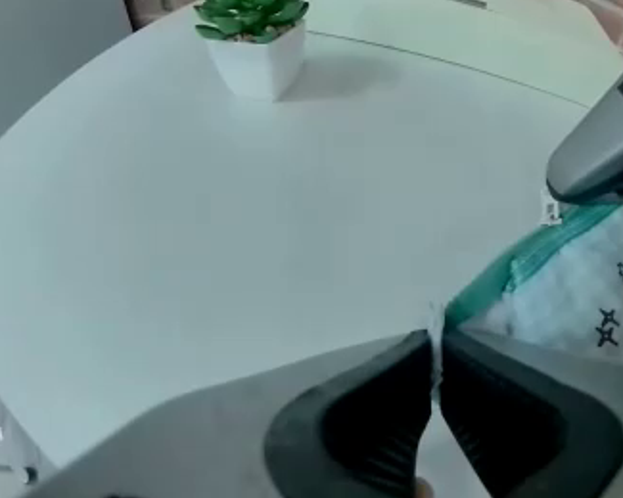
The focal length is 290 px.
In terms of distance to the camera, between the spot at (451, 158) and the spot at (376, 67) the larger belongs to the spot at (376, 67).
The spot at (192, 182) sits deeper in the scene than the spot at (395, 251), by 3.7 cm.
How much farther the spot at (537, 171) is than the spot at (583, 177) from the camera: 5.5 cm.
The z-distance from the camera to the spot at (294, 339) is 12.4 cm.
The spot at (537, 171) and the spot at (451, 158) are 6.1 cm apart.
